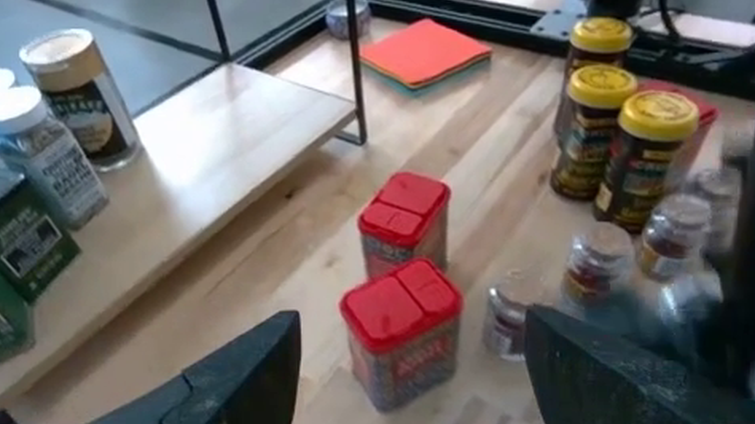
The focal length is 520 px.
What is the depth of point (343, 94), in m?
0.623
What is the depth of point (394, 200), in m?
0.363
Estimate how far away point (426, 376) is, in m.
0.334
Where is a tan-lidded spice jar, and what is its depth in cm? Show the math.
Location: (601, 86)
Endpoints: (560, 195), (610, 66)
Size in the image = √((610 - 560)² + (195 - 66)²) = 138 px
Real size ≈ 11.3 cm
Distance = focal length × real size / size in the image = 520 × 11.3 / 138 = 42.6 cm
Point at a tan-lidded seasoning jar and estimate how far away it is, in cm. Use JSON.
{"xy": [62, 61], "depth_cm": 40.7}
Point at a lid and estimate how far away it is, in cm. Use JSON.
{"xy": [658, 118], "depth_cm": 35.3}
